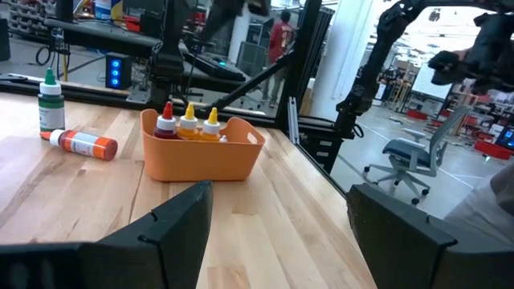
Query: To look directly at the green-capped bottle near (50, 99), should a person sharing the camera's viewpoint turn right or left?
(a) right
(b) left
Result: (b)
Query: If you cropped rows off the top of the photo one at a time, which of the orange-labelled bottle near (79, 143) or the green-capped bottle near (50, 99) would disappear first?
(a) the orange-labelled bottle
(b) the green-capped bottle
Result: (b)
Query: A person stands in front of the camera, facing it. Which of their hands, left or right, is nearer to the green-capped bottle near (50, 99)?
(a) left
(b) right
Result: (b)
